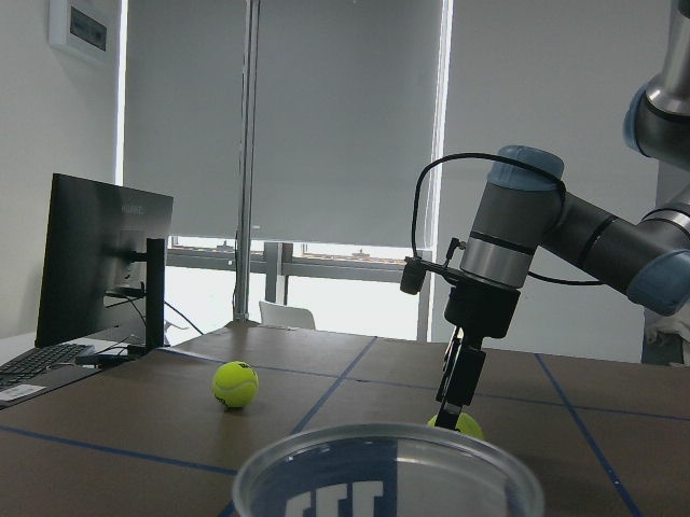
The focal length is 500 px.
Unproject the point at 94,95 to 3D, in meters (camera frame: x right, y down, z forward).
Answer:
(-1.322, -0.873, 2.635)

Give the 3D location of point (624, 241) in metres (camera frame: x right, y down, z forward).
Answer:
(0.303, -0.020, 0.541)

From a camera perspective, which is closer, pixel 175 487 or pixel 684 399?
pixel 175 487

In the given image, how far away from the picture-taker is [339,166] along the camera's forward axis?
2.653m

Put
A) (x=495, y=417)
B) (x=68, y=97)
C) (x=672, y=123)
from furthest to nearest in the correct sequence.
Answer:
(x=68, y=97), (x=495, y=417), (x=672, y=123)

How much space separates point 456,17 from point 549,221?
2.246 metres

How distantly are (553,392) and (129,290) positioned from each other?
3.085ft

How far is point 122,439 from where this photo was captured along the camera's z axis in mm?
619

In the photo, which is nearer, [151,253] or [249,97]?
[151,253]

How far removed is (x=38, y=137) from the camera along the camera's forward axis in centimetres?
230.0

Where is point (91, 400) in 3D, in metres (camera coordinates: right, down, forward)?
(-0.377, 0.208, 0.742)

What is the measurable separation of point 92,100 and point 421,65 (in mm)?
1723

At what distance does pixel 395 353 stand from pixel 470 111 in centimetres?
171.4

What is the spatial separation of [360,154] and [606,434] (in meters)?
2.082

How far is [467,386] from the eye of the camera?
20.83 inches

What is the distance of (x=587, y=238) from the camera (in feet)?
1.814

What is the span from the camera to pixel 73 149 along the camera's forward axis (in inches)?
99.43

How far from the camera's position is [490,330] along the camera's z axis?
0.546 meters

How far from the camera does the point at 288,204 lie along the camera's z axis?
272.6 cm

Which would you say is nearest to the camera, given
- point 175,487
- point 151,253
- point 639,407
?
point 175,487

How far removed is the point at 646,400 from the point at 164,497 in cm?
83.7

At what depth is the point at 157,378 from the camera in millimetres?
862

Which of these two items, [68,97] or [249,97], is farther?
[68,97]
